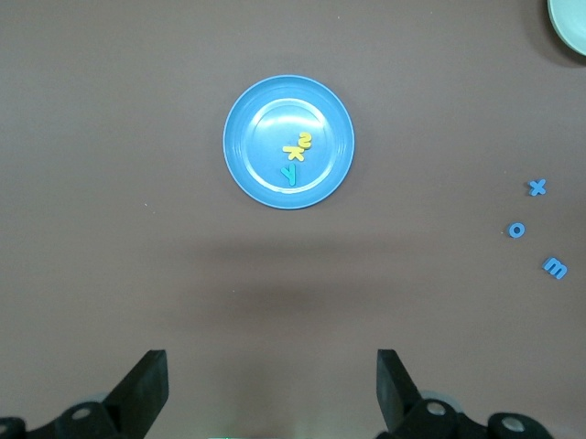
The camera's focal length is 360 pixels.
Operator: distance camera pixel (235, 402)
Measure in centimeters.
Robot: 63.4
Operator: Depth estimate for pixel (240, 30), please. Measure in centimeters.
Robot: 52.9
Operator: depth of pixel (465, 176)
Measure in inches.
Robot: 22.3
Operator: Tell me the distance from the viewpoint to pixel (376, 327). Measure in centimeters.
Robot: 60.9
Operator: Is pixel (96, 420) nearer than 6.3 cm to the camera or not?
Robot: No.
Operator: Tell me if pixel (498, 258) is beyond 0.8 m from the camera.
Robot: No.
